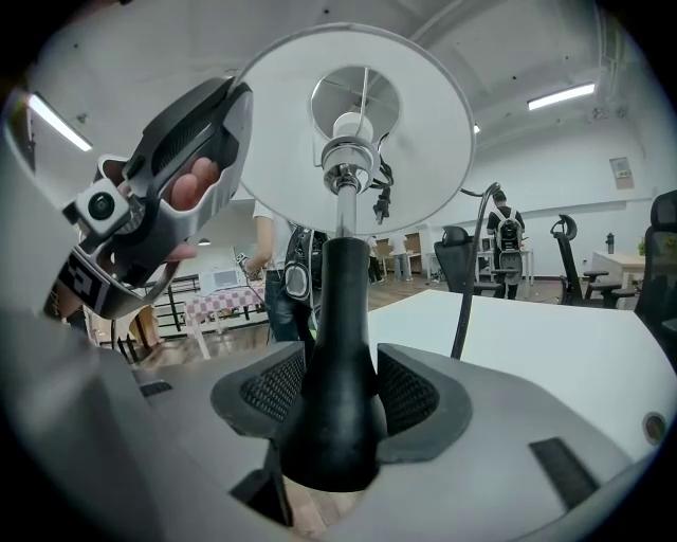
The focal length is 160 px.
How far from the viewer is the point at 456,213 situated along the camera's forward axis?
3.545 meters

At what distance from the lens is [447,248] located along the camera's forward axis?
1.168m

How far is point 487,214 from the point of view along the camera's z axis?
2.845 m

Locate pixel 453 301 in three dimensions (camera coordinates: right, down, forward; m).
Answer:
(0.484, 0.150, 0.601)

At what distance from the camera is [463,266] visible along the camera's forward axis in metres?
1.169

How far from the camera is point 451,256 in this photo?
115.9 cm

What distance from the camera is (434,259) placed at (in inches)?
173.28

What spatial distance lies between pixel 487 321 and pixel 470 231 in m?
4.185

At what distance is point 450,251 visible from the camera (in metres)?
1.165

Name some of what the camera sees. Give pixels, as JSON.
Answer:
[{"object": "stem", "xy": [341, 212]}]

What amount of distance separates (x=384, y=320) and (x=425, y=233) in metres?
4.796

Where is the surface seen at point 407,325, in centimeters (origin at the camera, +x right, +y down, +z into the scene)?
(21.7, 19.1, 47.9)

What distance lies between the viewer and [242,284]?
1.876 meters
